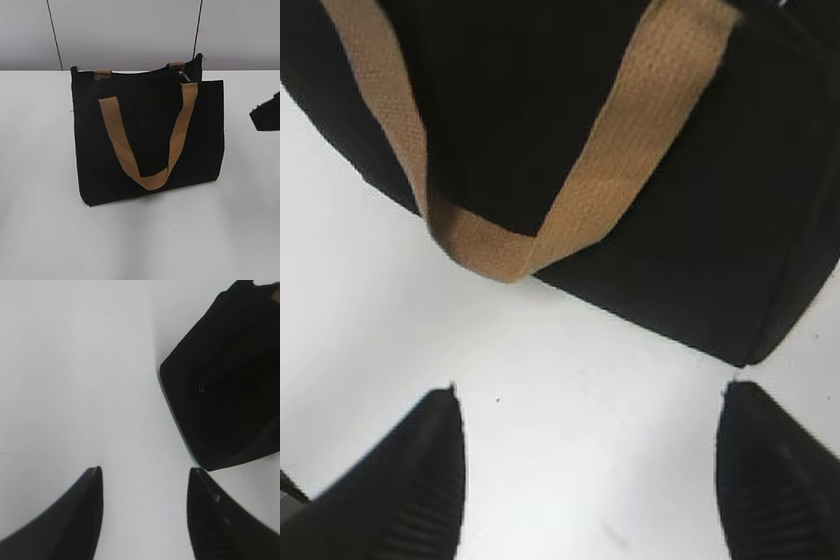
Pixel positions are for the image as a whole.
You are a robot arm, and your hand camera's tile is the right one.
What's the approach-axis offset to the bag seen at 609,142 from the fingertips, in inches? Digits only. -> 4.8
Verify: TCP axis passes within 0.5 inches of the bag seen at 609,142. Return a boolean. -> False
